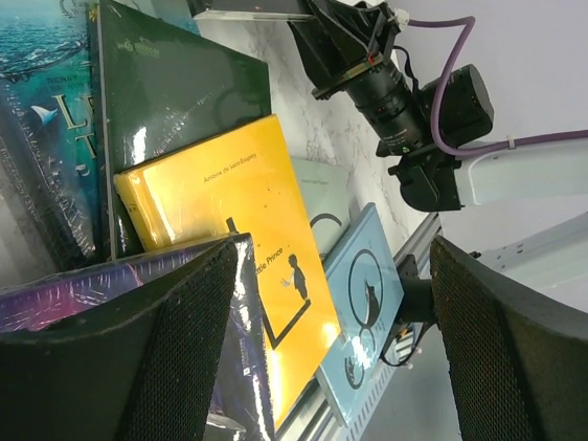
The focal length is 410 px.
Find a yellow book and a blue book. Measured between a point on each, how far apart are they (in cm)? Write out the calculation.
Yellow book: at (228, 183), depth ~ 28.1 cm
Blue book: at (361, 270), depth ~ 48.0 cm
Offset across the image ~ 14.2 cm
Depth offset = 48.0 - 28.1 = 19.9 cm
Total distance = sqrt(offset across the image**2 + depth offset**2) = sqrt(14.2**2 + 19.9**2) = 24.4 cm
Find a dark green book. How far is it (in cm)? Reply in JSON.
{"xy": [177, 89], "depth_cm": 26.8}
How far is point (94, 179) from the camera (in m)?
0.230
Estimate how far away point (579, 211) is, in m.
0.765
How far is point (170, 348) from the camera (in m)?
0.089
